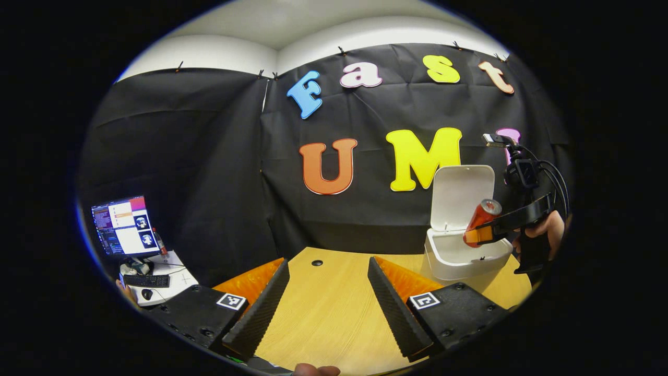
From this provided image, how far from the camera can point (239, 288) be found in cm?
7.9

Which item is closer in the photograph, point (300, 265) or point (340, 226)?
point (300, 265)

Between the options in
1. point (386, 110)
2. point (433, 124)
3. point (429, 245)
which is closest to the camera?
point (429, 245)

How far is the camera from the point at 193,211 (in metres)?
0.571

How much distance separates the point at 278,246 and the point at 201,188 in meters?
0.586

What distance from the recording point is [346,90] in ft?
2.561

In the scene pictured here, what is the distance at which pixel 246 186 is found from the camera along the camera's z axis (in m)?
0.821

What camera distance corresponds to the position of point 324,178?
0.840 metres

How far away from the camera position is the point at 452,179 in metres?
0.335

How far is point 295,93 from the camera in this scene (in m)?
0.878

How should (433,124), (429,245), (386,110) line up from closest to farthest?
(429,245) < (433,124) < (386,110)

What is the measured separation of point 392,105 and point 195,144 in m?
1.014

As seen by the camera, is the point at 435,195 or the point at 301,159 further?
the point at 301,159

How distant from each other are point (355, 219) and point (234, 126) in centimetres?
89.1

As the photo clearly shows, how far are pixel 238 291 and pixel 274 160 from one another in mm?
903

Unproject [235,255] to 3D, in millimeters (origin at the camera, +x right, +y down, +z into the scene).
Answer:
(-520, 390, 702)

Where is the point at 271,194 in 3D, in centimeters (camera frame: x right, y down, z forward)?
(-36.4, 3.1, 91.7)

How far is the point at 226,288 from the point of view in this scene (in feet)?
0.241

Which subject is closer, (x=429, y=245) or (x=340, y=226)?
(x=429, y=245)

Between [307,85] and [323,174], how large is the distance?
0.684 m

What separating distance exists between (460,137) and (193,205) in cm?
129.3

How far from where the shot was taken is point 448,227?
0.368m

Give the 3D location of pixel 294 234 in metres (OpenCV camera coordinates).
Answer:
(-0.231, 0.301, 0.930)
